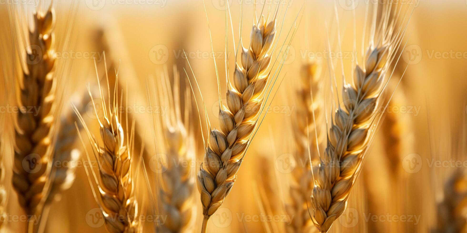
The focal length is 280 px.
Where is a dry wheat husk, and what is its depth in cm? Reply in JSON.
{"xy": [32, 120], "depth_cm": 11.9}
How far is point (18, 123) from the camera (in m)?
0.12
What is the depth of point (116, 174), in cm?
10.3
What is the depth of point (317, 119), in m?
0.13
